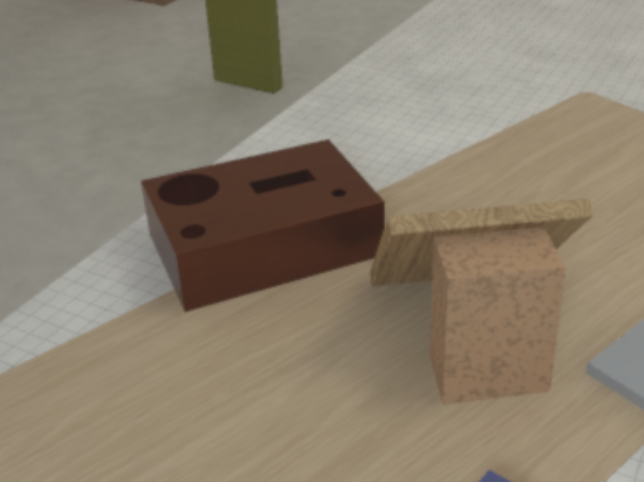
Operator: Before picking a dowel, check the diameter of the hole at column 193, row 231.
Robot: About 0.6 inches
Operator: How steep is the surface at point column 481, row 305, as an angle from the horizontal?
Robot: About 90 deg
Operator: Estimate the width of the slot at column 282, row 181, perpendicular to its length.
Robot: About 0.7 inches
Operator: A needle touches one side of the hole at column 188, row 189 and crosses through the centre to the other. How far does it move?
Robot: About 1.6 inches
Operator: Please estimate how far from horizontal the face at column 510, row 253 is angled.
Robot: About 0 deg
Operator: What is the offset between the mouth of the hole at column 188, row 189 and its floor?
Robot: About 0.7 inches
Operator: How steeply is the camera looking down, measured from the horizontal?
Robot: About 35 deg
